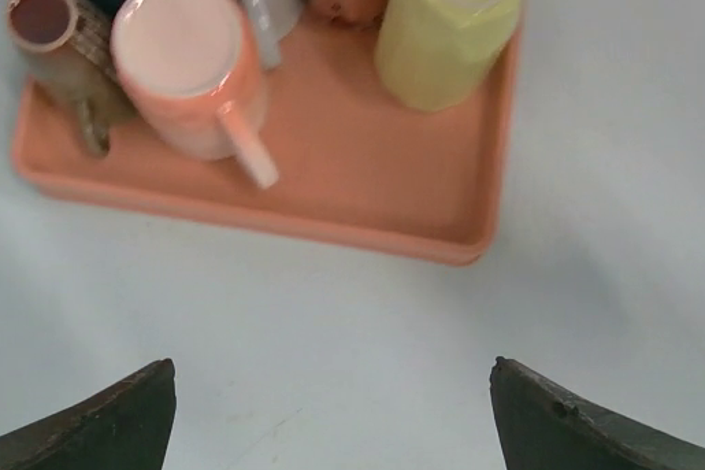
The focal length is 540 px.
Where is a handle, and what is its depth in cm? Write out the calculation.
Pixel: (251, 152)
Edge pixels: (221, 106), (271, 185)
Size in pixels = √((271 − 221)² + (185 − 106)²) = 93 px
Real size ≈ 6.1 cm
Distance = focal length × real size / size in pixels = 540 × 6.1 / 93 = 35.4 cm
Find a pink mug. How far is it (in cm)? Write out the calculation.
Pixel: (181, 40)
Edge pixels: (134, 102), (260, 70)
Size in pixels = √((260 − 134)² + (102 − 70)²) = 130 px
Real size ≈ 7.9 cm
Distance = focal length × real size / size in pixels = 540 × 7.9 / 130 = 32.8 cm
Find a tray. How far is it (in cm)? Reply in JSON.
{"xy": [385, 177], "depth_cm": 39.8}
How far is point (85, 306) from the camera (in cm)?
40.4
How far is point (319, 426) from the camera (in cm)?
40.8
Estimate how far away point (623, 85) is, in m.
0.417
